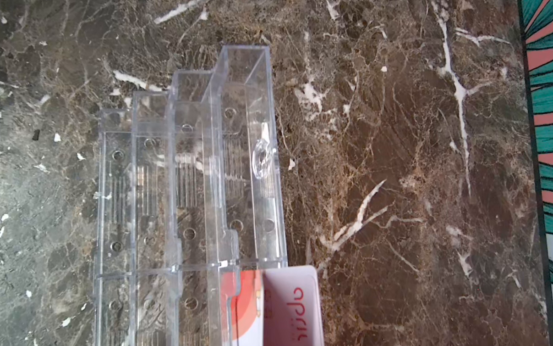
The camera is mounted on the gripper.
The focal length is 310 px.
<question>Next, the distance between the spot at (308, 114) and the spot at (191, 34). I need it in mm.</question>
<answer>I get 117 mm.</answer>
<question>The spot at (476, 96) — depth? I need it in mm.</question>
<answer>I'd estimate 337 mm.</answer>
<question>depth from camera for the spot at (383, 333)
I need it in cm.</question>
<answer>I'd estimate 23.9 cm.</answer>
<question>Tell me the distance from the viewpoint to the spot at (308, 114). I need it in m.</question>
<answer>Close to 0.276 m.</answer>
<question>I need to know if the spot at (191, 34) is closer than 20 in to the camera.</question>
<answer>yes</answer>
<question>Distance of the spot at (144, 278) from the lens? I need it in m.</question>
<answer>The camera is 0.202 m from the spot at (144, 278).</answer>
